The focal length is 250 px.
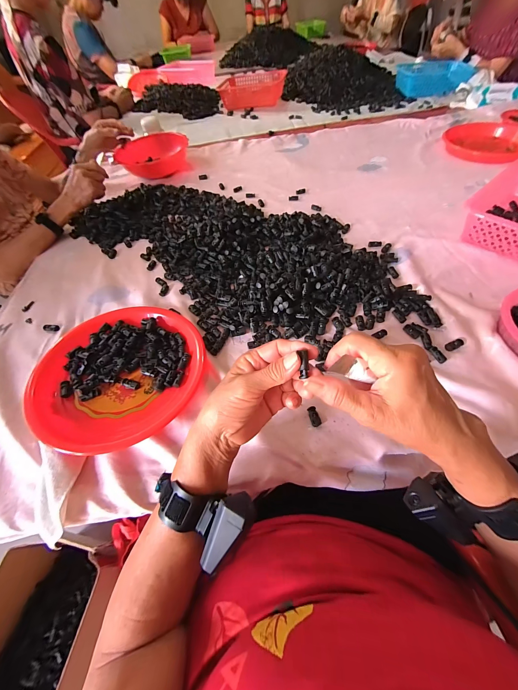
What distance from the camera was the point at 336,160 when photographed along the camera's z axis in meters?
0.790

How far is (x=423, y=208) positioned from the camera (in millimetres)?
627

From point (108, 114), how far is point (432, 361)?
4.958 feet

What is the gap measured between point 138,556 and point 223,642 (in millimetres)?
102

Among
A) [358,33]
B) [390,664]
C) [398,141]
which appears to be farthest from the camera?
[358,33]

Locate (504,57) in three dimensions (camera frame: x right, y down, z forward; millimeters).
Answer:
(956, -1120, 992)

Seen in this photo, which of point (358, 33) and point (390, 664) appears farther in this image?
point (358, 33)

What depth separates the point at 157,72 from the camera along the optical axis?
1.296m

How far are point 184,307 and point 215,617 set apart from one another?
43.2cm

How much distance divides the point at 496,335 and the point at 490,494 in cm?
29.7

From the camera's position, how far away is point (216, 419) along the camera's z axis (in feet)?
0.804

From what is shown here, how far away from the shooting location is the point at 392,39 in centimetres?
159.0

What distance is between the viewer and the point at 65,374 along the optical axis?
1.328ft

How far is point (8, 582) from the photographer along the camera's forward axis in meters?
0.547

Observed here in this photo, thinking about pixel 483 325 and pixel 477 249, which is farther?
pixel 477 249

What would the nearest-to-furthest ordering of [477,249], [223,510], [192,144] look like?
[223,510]
[477,249]
[192,144]

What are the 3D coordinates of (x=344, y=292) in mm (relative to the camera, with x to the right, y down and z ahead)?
(160, -98, 473)

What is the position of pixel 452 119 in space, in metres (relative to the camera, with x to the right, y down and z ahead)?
(0.662, -0.772, 0.871)

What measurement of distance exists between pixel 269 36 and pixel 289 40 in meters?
0.187

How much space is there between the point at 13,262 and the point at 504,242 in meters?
1.066

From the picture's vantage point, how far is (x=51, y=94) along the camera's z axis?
3.155 feet

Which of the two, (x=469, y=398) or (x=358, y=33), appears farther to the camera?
(x=358, y=33)

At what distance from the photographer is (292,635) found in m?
0.182
